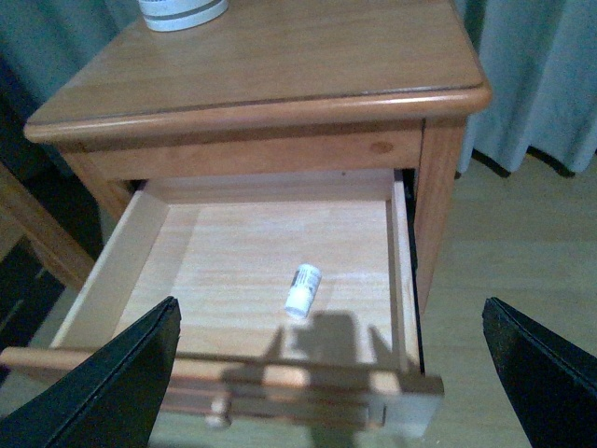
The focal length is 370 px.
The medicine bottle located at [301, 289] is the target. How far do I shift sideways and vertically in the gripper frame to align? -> 0.006 m to the left / 0.206 m down.
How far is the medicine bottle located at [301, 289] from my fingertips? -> 0.332 m.
